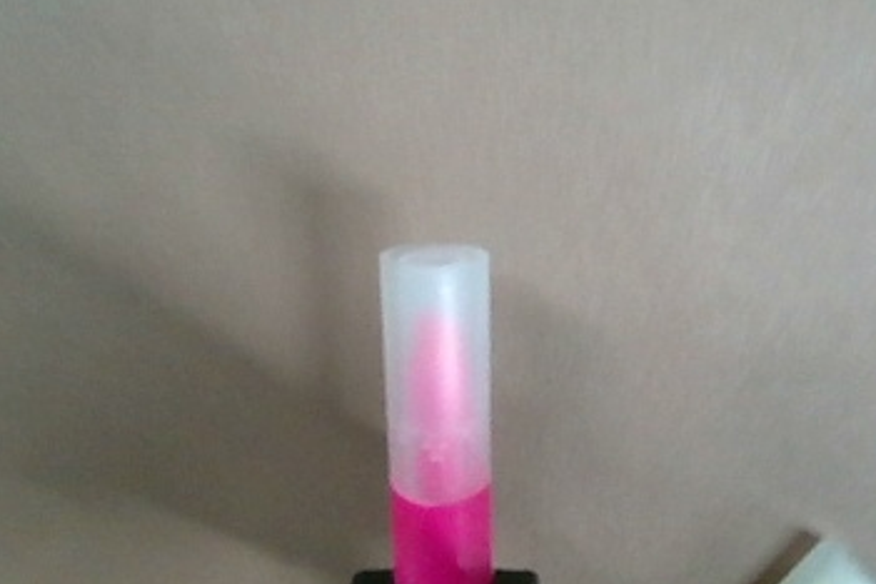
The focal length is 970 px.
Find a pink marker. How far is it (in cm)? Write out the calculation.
Position in the image: (438, 520)
Endpoints: (393, 570), (493, 569)
Size in pixels = √((493 − 393)² + (570 − 569)²) = 100 px
Real size ≈ 1.5 cm
Depth = focal length × real size ÷ size in pixels = 970 × 1.5 ÷ 100 = 14.6 cm
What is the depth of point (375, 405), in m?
0.183
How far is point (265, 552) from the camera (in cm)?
18.9
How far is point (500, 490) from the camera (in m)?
0.189
